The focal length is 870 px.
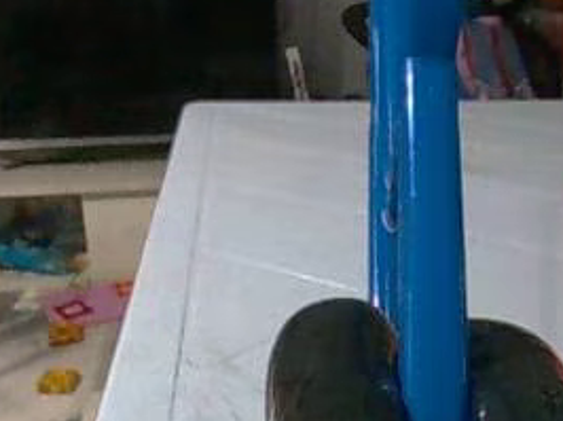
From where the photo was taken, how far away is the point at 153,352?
401 mm

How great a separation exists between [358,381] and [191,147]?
2.317 feet

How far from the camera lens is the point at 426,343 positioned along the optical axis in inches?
3.01

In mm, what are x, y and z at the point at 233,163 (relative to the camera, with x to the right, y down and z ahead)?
(-37, -36, 713)

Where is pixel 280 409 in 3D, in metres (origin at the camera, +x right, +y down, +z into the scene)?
(0.000, 0.018, 0.076)

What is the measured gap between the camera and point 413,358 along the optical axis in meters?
0.08

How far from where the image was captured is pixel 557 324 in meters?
0.41

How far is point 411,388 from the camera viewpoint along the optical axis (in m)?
0.07

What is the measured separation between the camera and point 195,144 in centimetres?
78.1

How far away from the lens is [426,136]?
0.09 meters

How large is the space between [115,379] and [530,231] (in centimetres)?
28.5

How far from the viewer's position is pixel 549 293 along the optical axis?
1.461 feet

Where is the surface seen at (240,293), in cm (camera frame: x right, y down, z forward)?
(-2.1, 4.5, 46.3)

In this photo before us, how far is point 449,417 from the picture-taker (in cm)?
7.3

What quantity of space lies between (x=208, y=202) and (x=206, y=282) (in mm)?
142

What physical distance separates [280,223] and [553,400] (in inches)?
19.60
